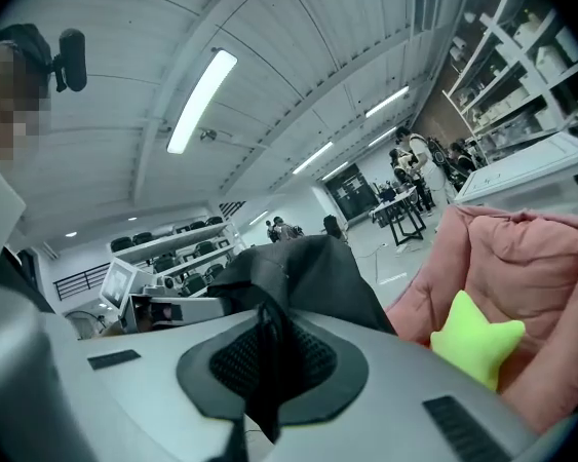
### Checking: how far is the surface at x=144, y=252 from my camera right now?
165 centimetres

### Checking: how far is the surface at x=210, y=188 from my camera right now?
332 centimetres

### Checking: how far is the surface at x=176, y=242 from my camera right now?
212 centimetres

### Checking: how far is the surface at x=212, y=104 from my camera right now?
149 centimetres

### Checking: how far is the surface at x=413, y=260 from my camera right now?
184 centimetres

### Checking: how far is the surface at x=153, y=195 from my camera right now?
224 centimetres

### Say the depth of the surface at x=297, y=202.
528 centimetres

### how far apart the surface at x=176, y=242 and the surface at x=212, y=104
210 centimetres

